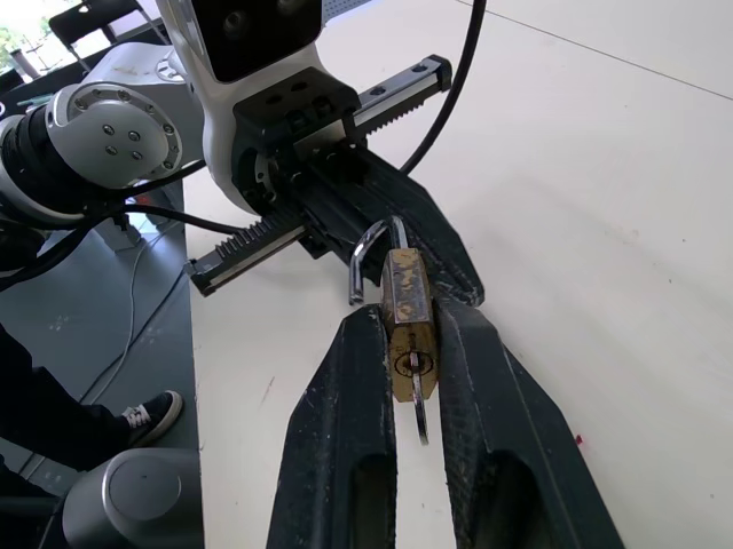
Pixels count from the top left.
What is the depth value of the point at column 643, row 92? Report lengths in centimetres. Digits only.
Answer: 30.3
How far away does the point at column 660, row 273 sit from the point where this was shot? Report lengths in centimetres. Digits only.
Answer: 20.7
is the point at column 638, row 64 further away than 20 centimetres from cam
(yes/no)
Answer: Yes
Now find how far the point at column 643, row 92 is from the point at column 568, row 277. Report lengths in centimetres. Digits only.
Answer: 17.4
